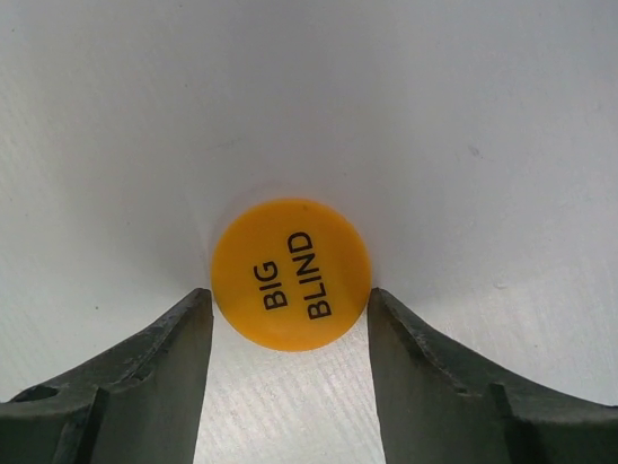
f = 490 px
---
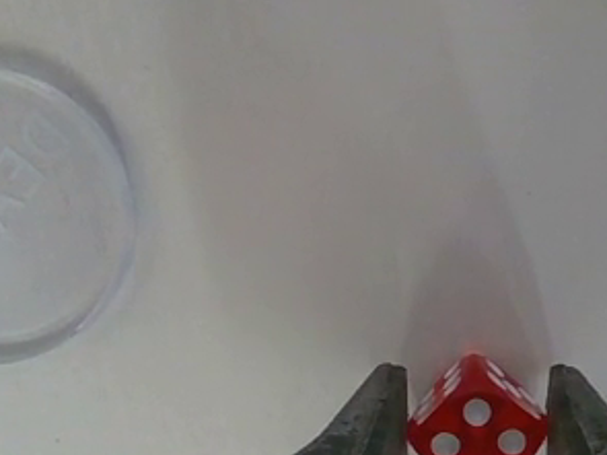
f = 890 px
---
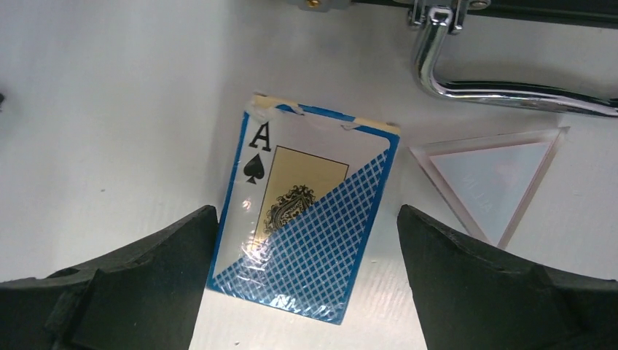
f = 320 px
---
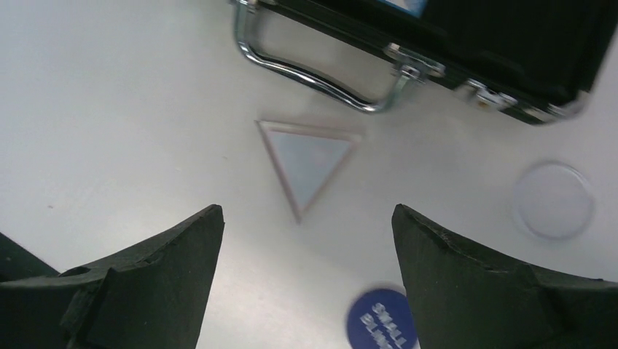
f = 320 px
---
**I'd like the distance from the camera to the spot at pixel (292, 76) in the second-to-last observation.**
14.8 cm

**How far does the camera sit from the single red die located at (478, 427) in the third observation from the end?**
13.4 cm

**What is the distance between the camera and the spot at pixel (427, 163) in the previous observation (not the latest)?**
15.1 cm

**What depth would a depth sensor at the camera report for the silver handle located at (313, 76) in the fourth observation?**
19.9 cm

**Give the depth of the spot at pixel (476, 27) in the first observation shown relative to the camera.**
12.8 cm

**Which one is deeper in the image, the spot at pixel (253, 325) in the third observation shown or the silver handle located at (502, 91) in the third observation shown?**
the spot at pixel (253, 325) in the third observation shown

